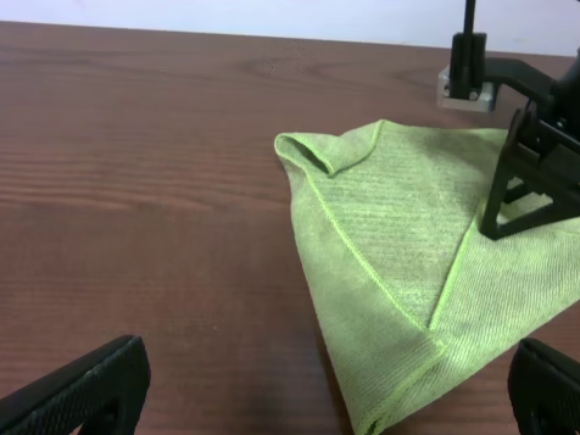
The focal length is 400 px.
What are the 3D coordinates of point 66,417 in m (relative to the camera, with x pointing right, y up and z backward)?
(-0.038, -0.035, -0.071)

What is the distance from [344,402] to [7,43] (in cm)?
57.4

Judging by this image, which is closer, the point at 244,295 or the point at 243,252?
the point at 244,295

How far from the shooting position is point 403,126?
407 millimetres

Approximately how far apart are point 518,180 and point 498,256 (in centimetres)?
7.3

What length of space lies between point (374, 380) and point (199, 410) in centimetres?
9.6

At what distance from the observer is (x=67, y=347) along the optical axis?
9.39 inches

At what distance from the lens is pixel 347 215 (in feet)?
1.032

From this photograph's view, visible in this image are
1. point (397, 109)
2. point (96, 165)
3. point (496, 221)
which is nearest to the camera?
point (496, 221)

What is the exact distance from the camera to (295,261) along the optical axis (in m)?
0.287

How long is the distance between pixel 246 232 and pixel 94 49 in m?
0.372

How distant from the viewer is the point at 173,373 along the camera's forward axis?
8.99 inches

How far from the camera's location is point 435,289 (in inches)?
10.70

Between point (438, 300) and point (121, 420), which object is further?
point (438, 300)

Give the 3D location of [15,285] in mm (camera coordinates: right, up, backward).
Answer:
(-175, -44, -268)

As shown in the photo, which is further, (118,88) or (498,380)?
(118,88)

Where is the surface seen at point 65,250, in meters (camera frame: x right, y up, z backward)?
(-0.156, -0.023, -0.289)

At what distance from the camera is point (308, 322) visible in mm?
252

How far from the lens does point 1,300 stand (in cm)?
26.0

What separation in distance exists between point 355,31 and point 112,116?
14.63 inches

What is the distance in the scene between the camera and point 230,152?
375 mm

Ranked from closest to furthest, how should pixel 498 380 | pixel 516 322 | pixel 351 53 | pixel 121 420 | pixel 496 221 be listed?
pixel 121 420
pixel 498 380
pixel 516 322
pixel 496 221
pixel 351 53

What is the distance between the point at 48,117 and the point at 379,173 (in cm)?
32.5
